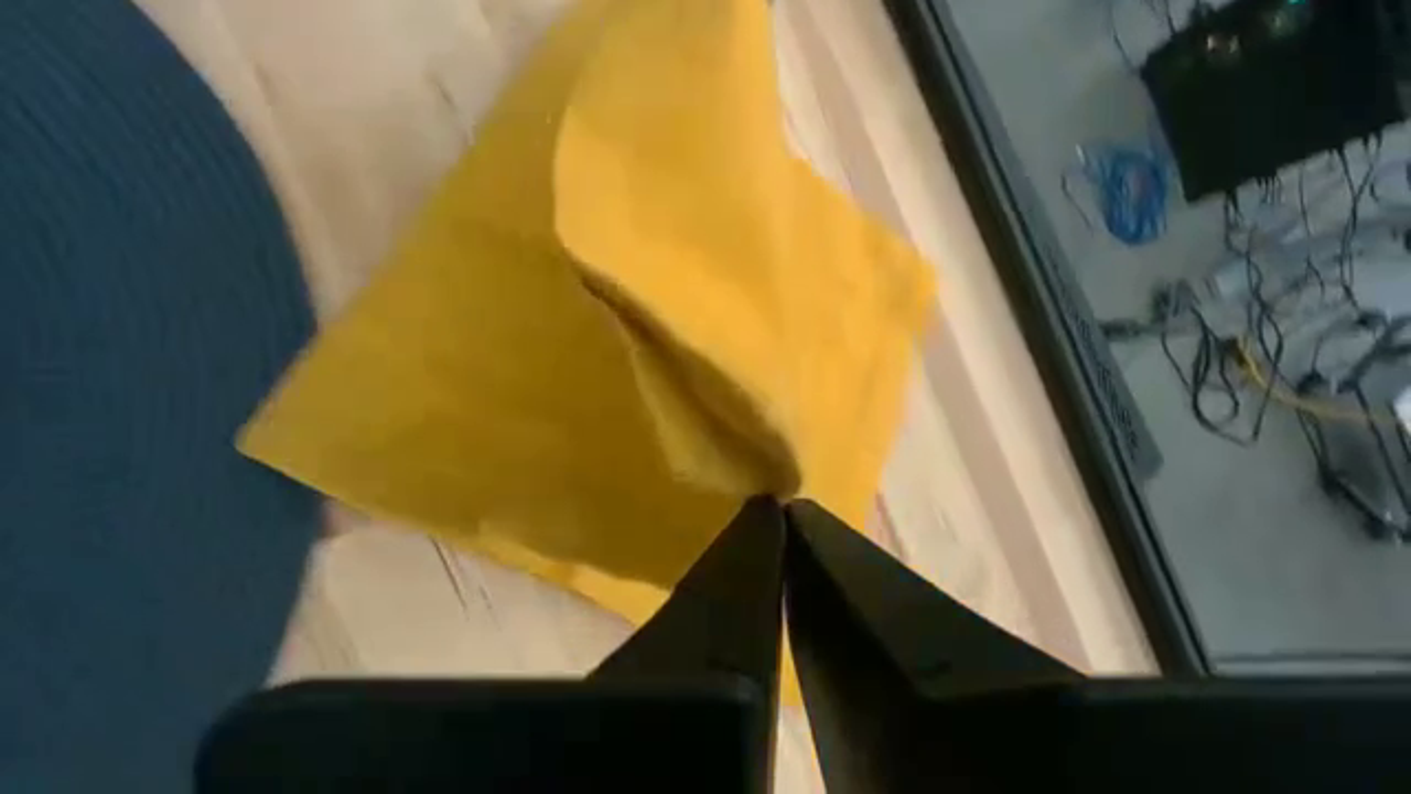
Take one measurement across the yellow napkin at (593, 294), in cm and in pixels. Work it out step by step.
True size ≈ 22.0 cm
Endpoints: (446, 181), (866, 504)
Size in the image = √((866 - 446)² + (504 - 181)²) = 530 px
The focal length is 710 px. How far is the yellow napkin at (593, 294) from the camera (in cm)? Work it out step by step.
Distance from the camera = focal length × true size / size in the image = 710 × 22.0 / 530 = 29.5 cm
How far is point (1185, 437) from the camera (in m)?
1.895
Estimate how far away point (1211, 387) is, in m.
1.994
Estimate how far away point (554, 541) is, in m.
0.254
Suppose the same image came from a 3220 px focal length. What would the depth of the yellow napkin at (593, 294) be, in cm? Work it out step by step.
Distance from the camera = focal length × true size / size in the image = 3220 × 22.0 / 530 = 133.7 cm
